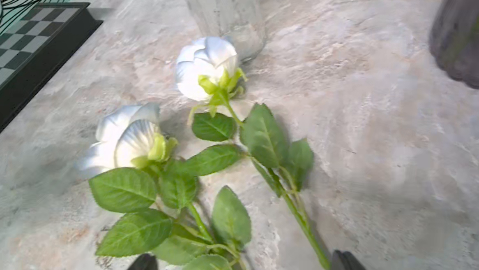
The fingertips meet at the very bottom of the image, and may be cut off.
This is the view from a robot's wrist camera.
What left-right and up-down translation of the end effector aligns it with the white rose near [207, 57], leaving depth alone?
1: right: 3.5 cm; up: 0.7 cm
2: left: 3.5 cm; up: 0.7 cm
2
Please estimate how far the white rose near [207, 57] lies ahead of the gripper tips along its pointing axis.
1: 42.0 cm
2: 20.7 cm
3: 10.2 cm
4: 85.2 cm
2
